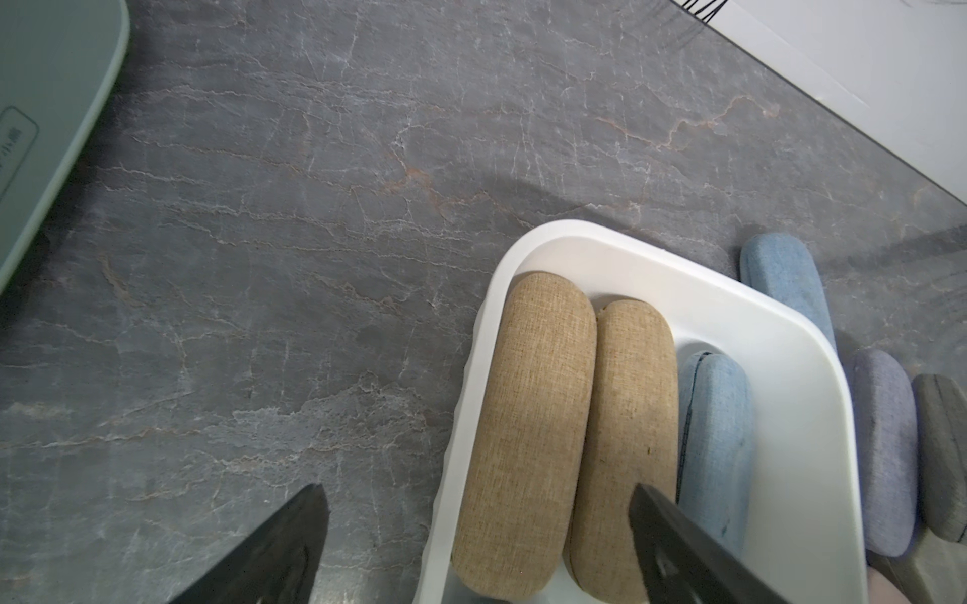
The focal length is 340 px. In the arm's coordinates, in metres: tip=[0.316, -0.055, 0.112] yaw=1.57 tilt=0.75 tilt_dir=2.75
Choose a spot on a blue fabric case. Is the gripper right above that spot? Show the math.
Blue fabric case: pixel (716, 416)
Going straight down, the gripper lands at: (449, 466)
Gap right in the picture ≈ 0.187 m
Gap up in the picture ≈ 0.008 m
Picture right, in the arm's axes = (cos(yaw), sin(yaw)) = (cos(1.57), sin(1.57)) = (0.001, 1.000)
Picture up, in the arm's axes = (-sin(yaw), cos(yaw)) = (-1.000, 0.001)
Move = gap right × picture right + gap up × picture up = 0.187 × (0.001, 1.000) + 0.008 × (-1.000, 0.001) = (-0.008, 0.187) m
New position = tip + move = (0.316, -0.055) + (-0.008, 0.187) = (0.308, 0.132) m
Distance to move = √((-0.008)² + 0.187²) = 0.187 m
Lined up (within 0.02 m)? 0.187 ≥ 0.02, so no
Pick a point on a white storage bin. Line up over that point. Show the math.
White storage bin: pixel (804, 539)
Going straight down, the gripper lands at: (449, 466)
Gap right in the picture ≈ 0.233 m
Gap up in the picture ≈ -0.061 m
Picture right, in the arm's axes = (cos(yaw), sin(yaw)) = (cos(1.57), sin(1.57)) = (0.001, 1.000)
Picture up, in the arm's axes = (-sin(yaw), cos(yaw)) = (-1.000, 0.001)
Move = gap right × picture right + gap up × picture up = 0.233 × (0.001, 1.000) + (-0.061) × (-1.000, 0.001) = (0.061, 0.233) m
New position = tip + move = (0.316, -0.055) + (0.061, 0.233) = (0.377, 0.178) m
Distance to move = √(0.061² + 0.233²) = 0.241 m
Lined up before moving (within 0.02 m)? 0.241 ≥ 0.02, so no
